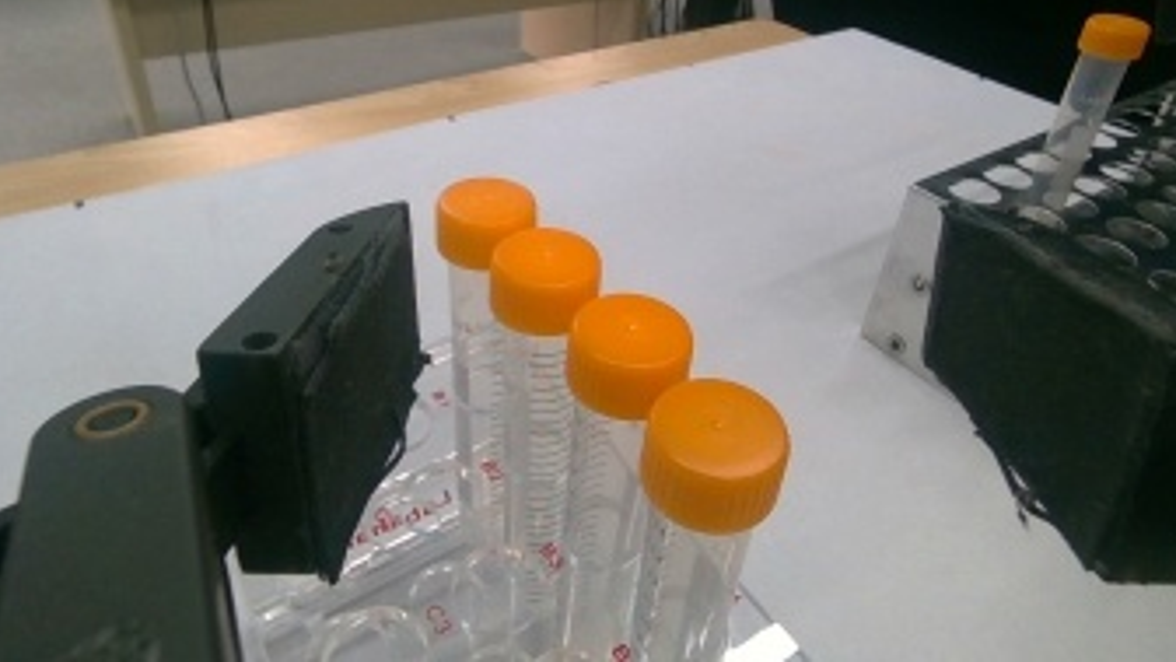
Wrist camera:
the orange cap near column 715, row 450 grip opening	2 cm
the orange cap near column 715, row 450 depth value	11 cm
